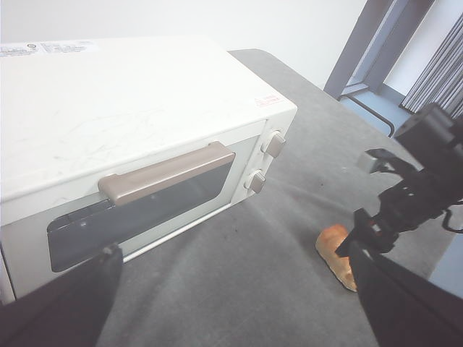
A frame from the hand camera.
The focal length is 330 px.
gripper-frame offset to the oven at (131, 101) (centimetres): left 11 / up 2 / forward 23
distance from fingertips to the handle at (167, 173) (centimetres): 18
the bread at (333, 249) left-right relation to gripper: right
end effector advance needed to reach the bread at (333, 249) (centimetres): 33
